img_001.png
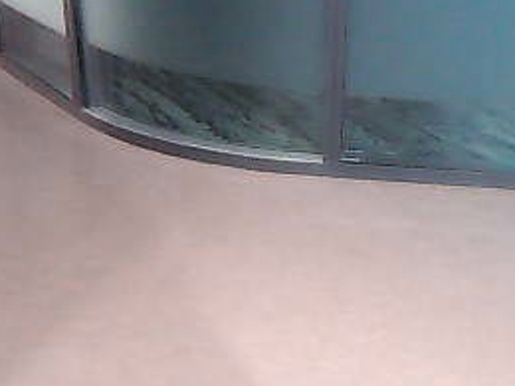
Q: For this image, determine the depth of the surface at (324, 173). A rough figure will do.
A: Approximately 264 cm.
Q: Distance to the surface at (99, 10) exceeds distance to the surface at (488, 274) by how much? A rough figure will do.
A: Approximately 69 cm.
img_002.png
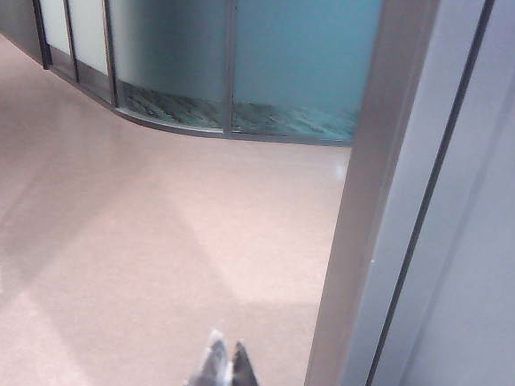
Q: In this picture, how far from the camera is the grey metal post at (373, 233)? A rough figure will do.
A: Approximately 27 cm.
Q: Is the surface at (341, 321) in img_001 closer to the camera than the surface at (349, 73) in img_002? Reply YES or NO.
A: YES.
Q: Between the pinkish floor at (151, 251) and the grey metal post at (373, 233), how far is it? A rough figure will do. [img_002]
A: Approximately 135 cm.
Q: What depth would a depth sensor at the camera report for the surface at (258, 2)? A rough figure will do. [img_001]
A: Approximately 253 cm.
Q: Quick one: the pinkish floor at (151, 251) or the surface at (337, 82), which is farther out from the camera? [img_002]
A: The surface at (337, 82).
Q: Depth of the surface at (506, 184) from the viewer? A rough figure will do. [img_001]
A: Approximately 259 cm.
